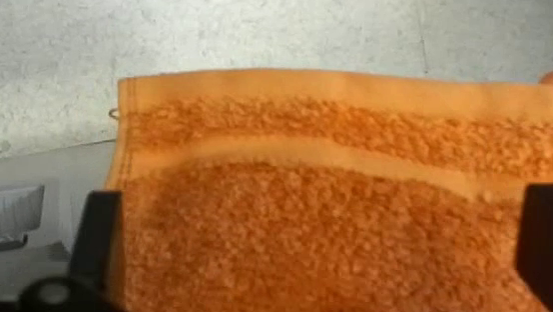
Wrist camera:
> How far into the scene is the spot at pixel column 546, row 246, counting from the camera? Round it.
About 6 inches.
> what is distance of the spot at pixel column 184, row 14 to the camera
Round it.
Around 31 inches.
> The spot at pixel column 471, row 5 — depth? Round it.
It's about 34 inches away.
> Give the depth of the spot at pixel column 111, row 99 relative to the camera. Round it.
30 inches or so.
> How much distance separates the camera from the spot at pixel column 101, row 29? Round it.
30 inches.
